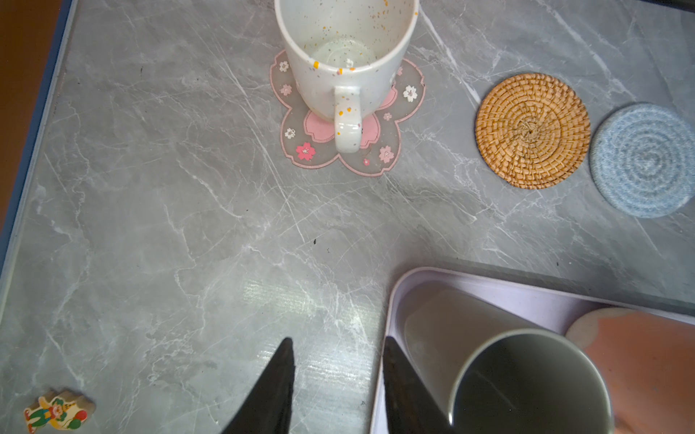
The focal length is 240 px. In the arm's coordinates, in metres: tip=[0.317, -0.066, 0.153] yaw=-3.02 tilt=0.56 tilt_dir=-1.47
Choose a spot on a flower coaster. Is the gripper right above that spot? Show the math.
Flower coaster: at (307, 133)
Spot straight below the gripper: (334, 284)
Offset right in the picture ≈ -0.026 m
Offset up in the picture ≈ 0.138 m
Picture right, in the arm's axes = (cos(yaw), sin(yaw)) = (cos(-3.02), sin(-3.02)) = (-0.993, -0.121)
Picture up, in the arm's axes = (-sin(yaw), cos(yaw)) = (0.121, -0.993)
Move = offset right × picture right + offset up × picture up = -0.026 × (-0.993, -0.121) + 0.138 × (0.121, -0.993) = (0.043, -0.134) m
Target = tip + move = (0.317, -0.066) + (0.043, -0.134) = (0.360, -0.200) m
Distance to move = √(0.043² + (-0.134)²) = 0.141 m
Lined up (within 0.02 m)? 0.141 ≥ 0.02, so no
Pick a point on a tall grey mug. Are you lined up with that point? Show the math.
Tall grey mug: at (508, 378)
Spot straight below the gripper: (334, 284)
Offset right in the picture ≈ 0.126 m
Offset up in the picture ≈ -0.055 m
Picture right, in the arm's axes = (cos(yaw), sin(yaw)) = (cos(-3.02), sin(-3.02)) = (-0.993, -0.121)
Picture up, in the arm's axes = (-sin(yaw), cos(yaw)) = (0.121, -0.993)
Move = offset right × picture right + offset up × picture up = 0.126 × (-0.993, -0.121) + (-0.055) × (0.121, -0.993) = (-0.132, 0.039) m
Target = tip + move = (0.317, -0.066) + (-0.132, 0.039) = (0.185, -0.027) m
Distance to move = √((-0.132)² + 0.039²) = 0.138 m
Lined up (within 0.02 m)? 0.138 ≥ 0.02, so no
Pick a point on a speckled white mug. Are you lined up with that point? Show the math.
Speckled white mug: at (346, 38)
Spot straight below the gripper: (334, 284)
Offset right in the picture ≈ 0.012 m
Offset up in the picture ≈ 0.220 m
Picture right, in the arm's axes = (cos(yaw), sin(yaw)) = (cos(-3.02), sin(-3.02)) = (-0.993, -0.121)
Picture up, in the arm's axes = (-sin(yaw), cos(yaw)) = (0.121, -0.993)
Move = offset right × picture right + offset up × picture up = 0.012 × (-0.993, -0.121) + 0.220 × (0.121, -0.993) = (0.015, -0.220) m
Target = tip + move = (0.317, -0.066) + (0.015, -0.220) = (0.332, -0.286) m
Distance to move = √(0.015² + (-0.220)²) = 0.221 m
Lined up (within 0.02 m)? 0.221 ≥ 0.02, so no
